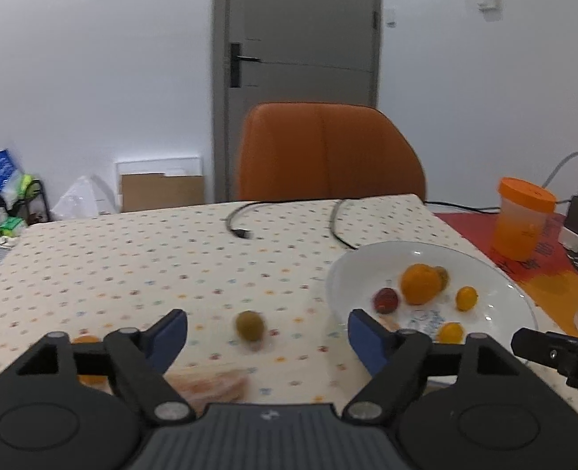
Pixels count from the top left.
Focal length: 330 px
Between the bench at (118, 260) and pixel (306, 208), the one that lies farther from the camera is pixel (306, 208).
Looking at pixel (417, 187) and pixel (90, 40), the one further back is pixel (90, 40).
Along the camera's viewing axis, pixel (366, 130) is 29.3 inches out.
